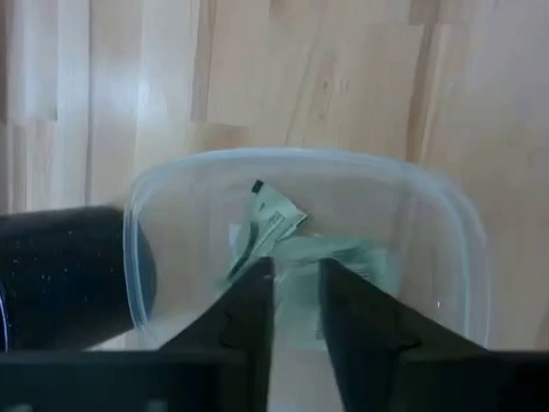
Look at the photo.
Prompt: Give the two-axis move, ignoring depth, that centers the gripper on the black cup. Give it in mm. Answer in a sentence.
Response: To center the black cup on the tool axis, the gripper moves 120 mm to the left and 30 mm down.

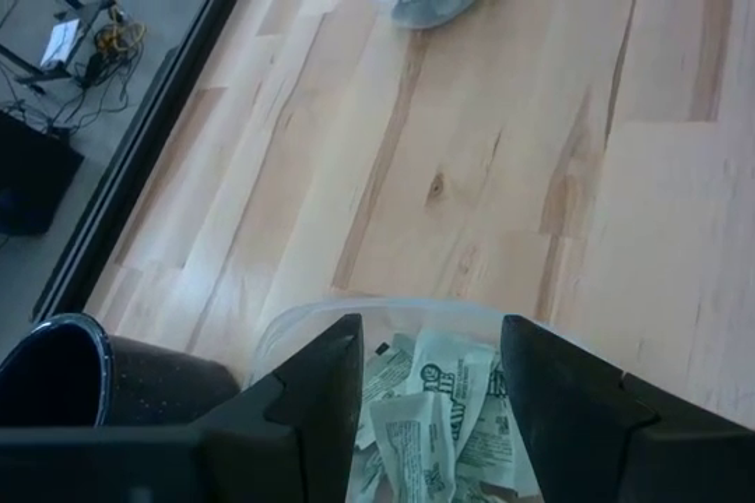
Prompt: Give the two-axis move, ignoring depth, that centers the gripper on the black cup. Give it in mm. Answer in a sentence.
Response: To center the black cup on the tool axis, the gripper moves 174 mm to the left and 84 mm down.

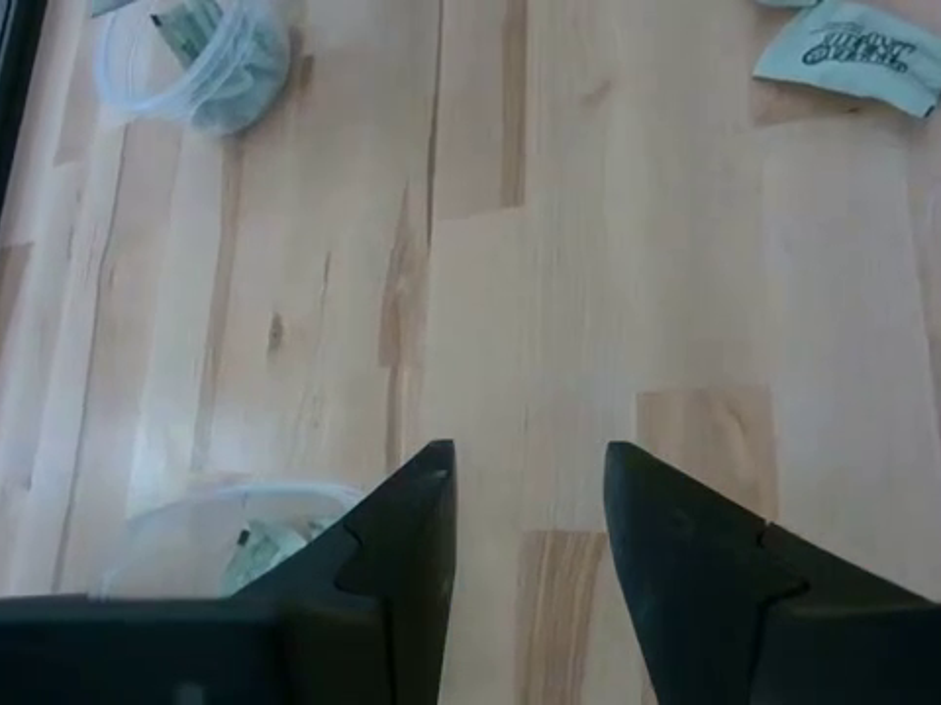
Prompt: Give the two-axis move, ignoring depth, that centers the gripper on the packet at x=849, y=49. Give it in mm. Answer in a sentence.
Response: To center the packet at x=849, y=49 on the tool axis, the gripper moves 114 mm to the right and 81 mm up.

